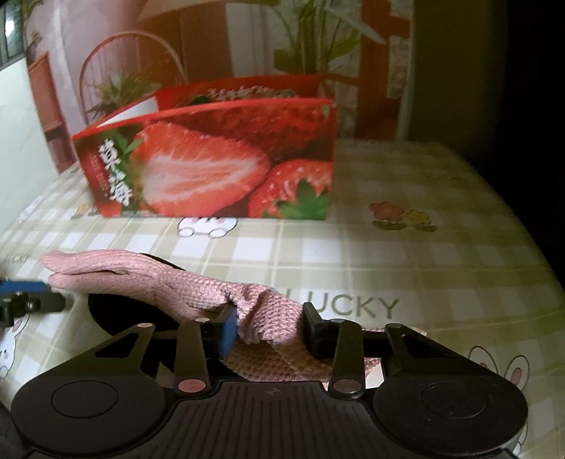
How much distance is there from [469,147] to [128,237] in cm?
72.5

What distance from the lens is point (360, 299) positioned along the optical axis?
20.7 centimetres

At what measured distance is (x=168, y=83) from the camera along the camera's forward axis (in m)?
0.527

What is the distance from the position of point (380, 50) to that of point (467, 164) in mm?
296

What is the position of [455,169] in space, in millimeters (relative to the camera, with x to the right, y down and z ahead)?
(335, -138, 375)

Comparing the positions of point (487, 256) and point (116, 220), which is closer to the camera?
point (487, 256)

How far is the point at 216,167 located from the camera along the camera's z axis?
258 millimetres

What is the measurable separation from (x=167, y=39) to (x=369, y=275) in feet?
2.129

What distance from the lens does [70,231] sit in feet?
1.047

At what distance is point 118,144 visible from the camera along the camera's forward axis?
24.9cm

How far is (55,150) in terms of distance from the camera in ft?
2.439

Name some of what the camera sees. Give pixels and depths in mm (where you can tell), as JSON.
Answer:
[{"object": "green-checked tabletop", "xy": [406, 247], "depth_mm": 245}, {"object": "pink knitted cloth", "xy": [148, 279]}]

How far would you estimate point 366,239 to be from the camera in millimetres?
260

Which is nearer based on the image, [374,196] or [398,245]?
[398,245]

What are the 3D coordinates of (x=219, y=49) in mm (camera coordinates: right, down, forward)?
(-113, -445, 467)

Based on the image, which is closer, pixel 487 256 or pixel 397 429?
pixel 397 429

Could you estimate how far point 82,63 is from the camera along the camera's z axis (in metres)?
0.491

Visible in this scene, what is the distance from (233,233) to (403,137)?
0.501 m
